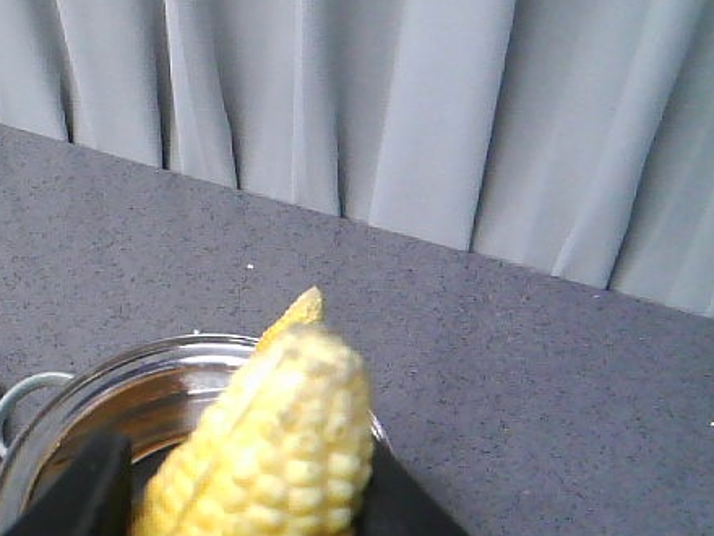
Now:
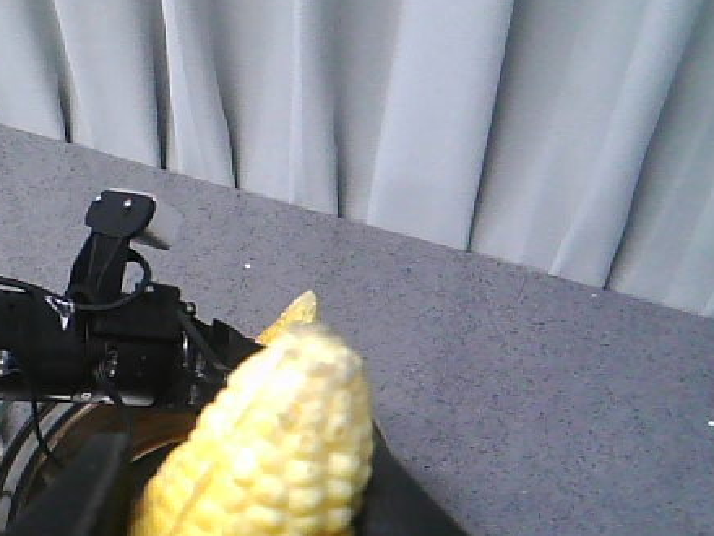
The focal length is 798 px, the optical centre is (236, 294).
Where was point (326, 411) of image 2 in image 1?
moved
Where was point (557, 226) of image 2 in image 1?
[559, 227]
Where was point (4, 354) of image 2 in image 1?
moved
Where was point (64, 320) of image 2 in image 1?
moved
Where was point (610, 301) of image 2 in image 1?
[612, 302]
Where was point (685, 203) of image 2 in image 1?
[687, 205]
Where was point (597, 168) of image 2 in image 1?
[600, 169]
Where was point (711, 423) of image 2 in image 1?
[713, 423]
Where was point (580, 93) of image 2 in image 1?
[582, 94]
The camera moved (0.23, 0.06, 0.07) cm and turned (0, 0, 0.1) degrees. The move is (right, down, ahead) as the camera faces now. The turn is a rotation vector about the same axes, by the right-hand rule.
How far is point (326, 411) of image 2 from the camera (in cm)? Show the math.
Match in image 1: it moved, so can't triangulate
Depth by eye ~ 9.6 cm
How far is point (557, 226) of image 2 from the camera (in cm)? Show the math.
Match in image 1: (559, 227)
Lens distortion: small
With the camera's turn undone = (559, 227) rotated by (0, 0, -0.1) degrees = (559, 226)
Shift in x = 559 - 557 = 2 px, too small to triangulate
Depth by eye ~ 70.8 cm
